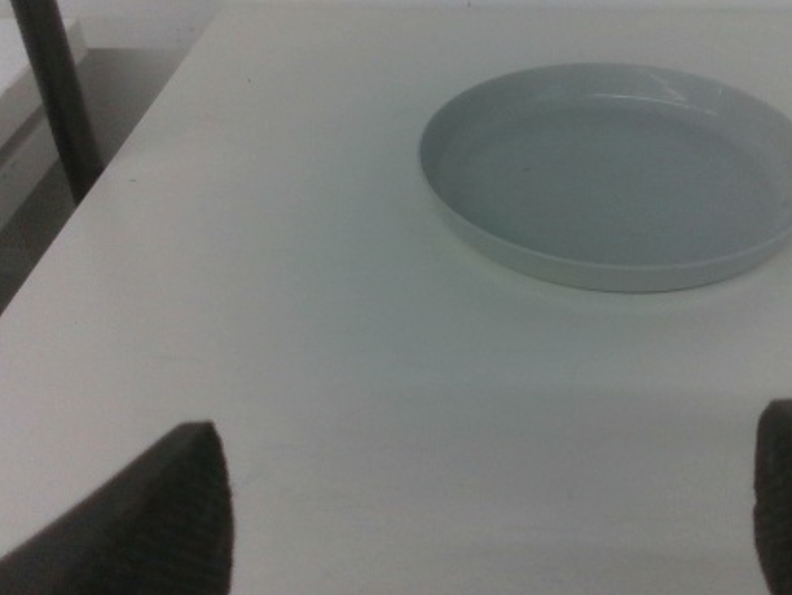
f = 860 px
How far is the dark pole @ <66, 125> beyond where the jaws currently end, along the gripper axis? Report lengths in cm. Reply in plain English.

Looking down the gripper's axis, the fingertips are behind the dark pole @ <66, 125> by 32.2 centimeters.

what's the side-to-side gap from the fingers to the dark pole @ <66, 125>
Report lengths in cm. Reply in plain English.

Centering the tool tip on the dark pole @ <66, 125> calls for a sideways translation of 20.2 centimeters to the left.

